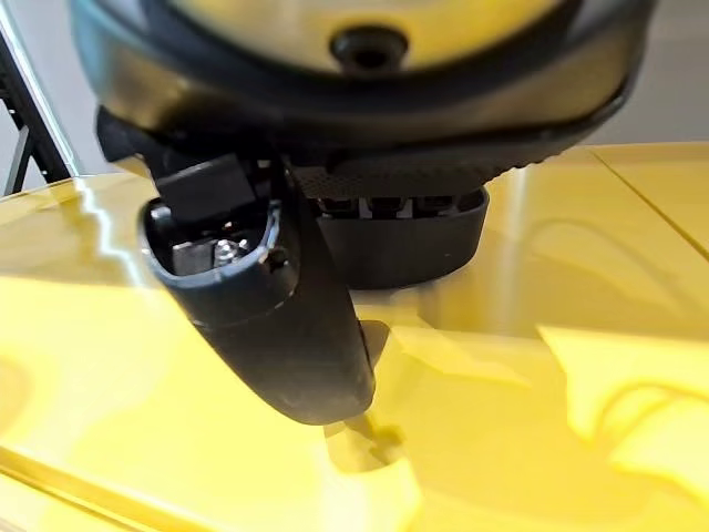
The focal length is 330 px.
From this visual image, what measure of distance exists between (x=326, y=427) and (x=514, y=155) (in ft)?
0.319

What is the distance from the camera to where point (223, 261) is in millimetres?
61

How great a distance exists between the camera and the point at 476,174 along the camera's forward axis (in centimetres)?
7.5

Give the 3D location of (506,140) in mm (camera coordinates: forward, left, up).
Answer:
(59, -27, 24)

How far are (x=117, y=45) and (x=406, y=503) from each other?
120 millimetres

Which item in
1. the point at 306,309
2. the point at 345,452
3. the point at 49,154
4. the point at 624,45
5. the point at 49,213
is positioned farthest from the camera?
the point at 49,154

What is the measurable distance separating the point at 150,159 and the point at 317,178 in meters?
0.033

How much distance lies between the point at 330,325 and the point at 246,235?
26mm

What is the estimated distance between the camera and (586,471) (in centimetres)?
10.2

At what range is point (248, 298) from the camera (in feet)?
0.198

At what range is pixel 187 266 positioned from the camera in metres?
0.062

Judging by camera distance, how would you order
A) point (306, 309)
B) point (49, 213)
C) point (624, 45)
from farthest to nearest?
point (49, 213) → point (306, 309) → point (624, 45)

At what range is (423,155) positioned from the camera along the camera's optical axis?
62 millimetres

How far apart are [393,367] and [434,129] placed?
9.9 centimetres

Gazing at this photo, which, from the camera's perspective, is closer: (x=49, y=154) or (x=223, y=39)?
(x=223, y=39)

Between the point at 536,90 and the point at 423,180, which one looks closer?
the point at 536,90

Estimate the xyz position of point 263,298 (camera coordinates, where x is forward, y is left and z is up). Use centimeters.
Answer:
(6.1, 1.7, -0.4)

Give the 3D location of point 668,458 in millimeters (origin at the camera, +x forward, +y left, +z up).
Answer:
(103, -99, -58)

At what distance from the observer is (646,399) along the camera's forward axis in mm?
120

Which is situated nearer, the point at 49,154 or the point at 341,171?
the point at 341,171

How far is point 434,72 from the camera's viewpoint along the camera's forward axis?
0.050 metres

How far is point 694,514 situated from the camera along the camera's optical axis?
88mm
